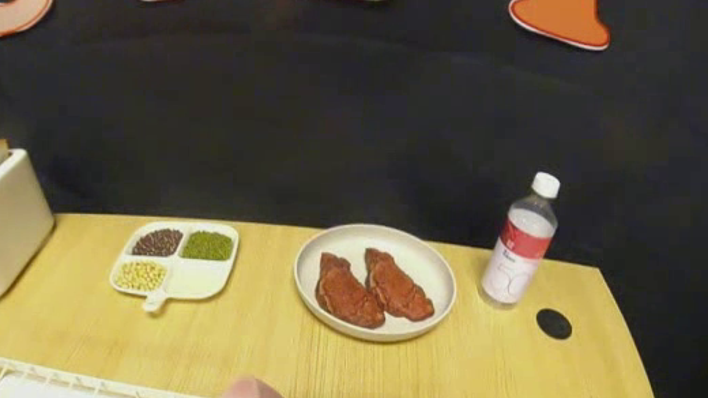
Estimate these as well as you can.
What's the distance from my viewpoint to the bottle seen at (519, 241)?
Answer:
I'd estimate 0.468 metres.
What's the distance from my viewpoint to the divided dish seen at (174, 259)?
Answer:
I'd estimate 0.500 metres.
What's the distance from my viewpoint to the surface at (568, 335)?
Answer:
I'd estimate 0.478 metres.
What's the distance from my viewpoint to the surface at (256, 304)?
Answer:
I'd estimate 0.462 metres.
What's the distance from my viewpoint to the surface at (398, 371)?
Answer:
I'd estimate 0.402 metres.
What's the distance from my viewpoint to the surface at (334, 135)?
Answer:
I'd estimate 0.601 metres.
